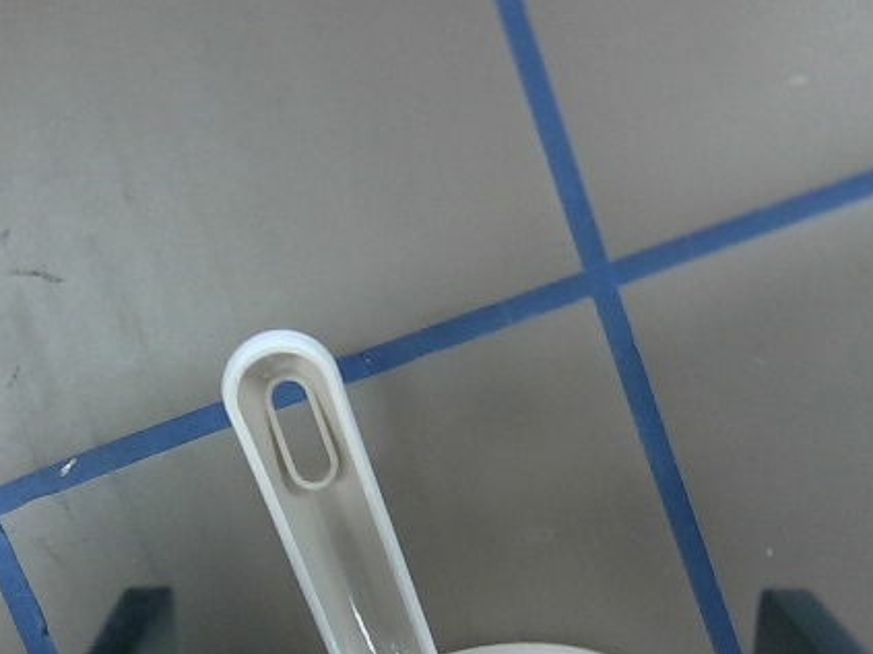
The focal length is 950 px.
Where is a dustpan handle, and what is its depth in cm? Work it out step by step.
Location: (331, 516)
Opposite edges: (281, 536), (381, 496)
Size in the image = √((381 − 281)² + (536 − 496)²) = 108 px
Actual size ≈ 3.9 cm
Distance from the camera = focal length × actual size / size in the image = 950 × 3.9 / 108 = 34.3 cm
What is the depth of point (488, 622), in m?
0.357
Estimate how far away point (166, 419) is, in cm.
34.8
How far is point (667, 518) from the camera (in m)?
0.360
